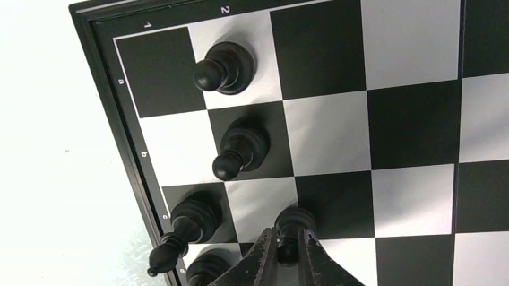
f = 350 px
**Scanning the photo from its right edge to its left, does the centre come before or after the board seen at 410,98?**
After.

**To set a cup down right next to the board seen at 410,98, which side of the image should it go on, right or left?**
Right.

